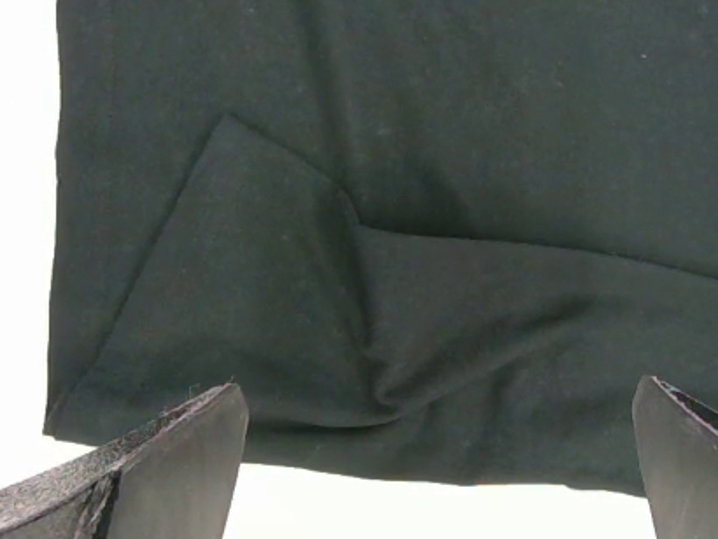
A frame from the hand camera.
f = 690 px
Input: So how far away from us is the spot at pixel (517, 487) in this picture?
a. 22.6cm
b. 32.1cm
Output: b.
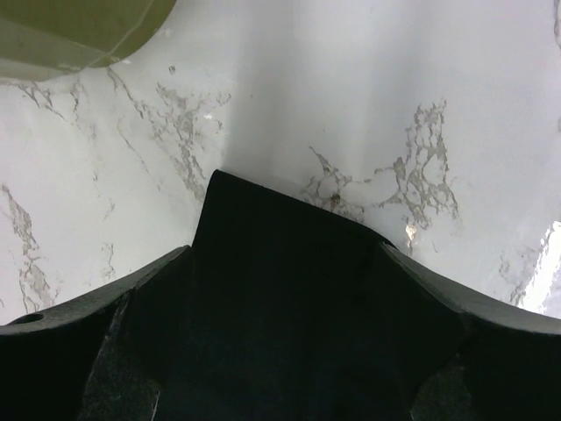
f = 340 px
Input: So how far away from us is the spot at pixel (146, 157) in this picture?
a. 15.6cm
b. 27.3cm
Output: a.
